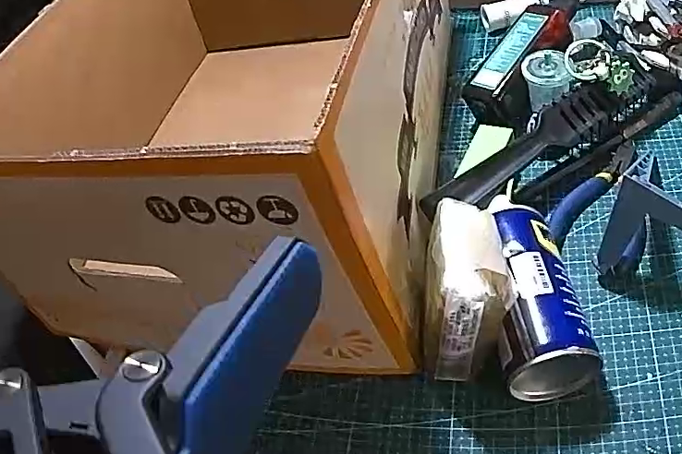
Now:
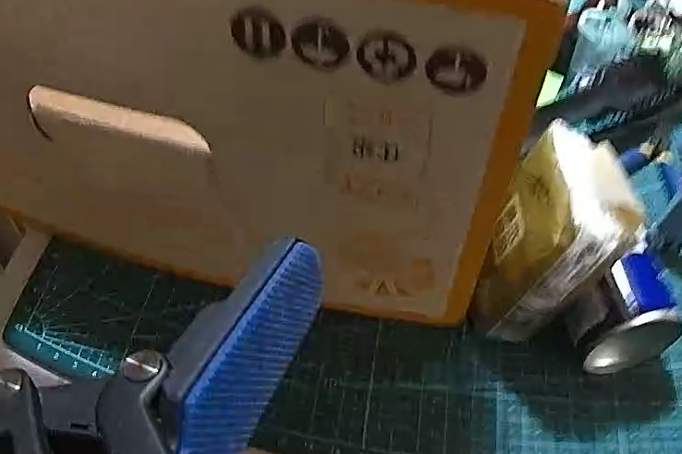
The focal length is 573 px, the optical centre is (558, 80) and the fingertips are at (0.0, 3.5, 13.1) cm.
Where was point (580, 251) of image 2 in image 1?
[456, 312]
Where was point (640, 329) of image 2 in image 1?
[548, 365]
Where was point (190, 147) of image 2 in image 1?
[170, 279]
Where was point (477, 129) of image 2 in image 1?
[319, 246]
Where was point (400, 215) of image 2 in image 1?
[316, 307]
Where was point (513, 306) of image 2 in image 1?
[438, 357]
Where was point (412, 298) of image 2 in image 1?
[365, 358]
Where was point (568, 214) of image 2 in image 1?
[441, 284]
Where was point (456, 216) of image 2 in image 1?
[351, 303]
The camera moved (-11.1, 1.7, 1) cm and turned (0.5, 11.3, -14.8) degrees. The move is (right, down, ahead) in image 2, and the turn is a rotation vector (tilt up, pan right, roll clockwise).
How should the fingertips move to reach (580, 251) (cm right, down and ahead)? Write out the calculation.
Same point in image 1: (456, 312)
Lens distortion: noticeable, but triangulation still works here
Without the rotation = (456, 312) rotated by (-0.5, -11.3, 14.8) degrees = (272, 282)
Disparity in x = 272 − 580 = -308 px
Pixels from centre = 272 − 558 = -286 px
Depth = (focal length × move right − pixels from centre × move ahead) / disparity = (573 × (-11.1) − (-286) × 1) / (-308) = (-6360.3 − (-286)) / (-308) = -6074.3 / (-308) = 19.7 cm
Right of the camera ≈ 0.8 cm
Down from the camera ≈ 6.1 cm
Offset = (right, down, depth) − fingertips = (0.8, 6.1, 19.7) − (0.0, 3.5, 13.1) = (0.8, 2.6, 6.6) cm
Would the fingertips close on that exact spot? no
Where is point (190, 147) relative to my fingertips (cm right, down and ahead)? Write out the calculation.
Same point in image 1: (170, 279)
Lens distortion: too large to triangulate
Depth ≈ 14.2 cm
Right of the camera ≈ -10.8 cm
Down from the camera ≈ 2.0 cm
Offset = (right, down, depth) − fingertips = (-10.8, 2.0, 14.2) − (0.0, 3.5, 13.1) = (-10.8, -1.5, 1.1) cm
Would the fingertips close on that exact spot? no
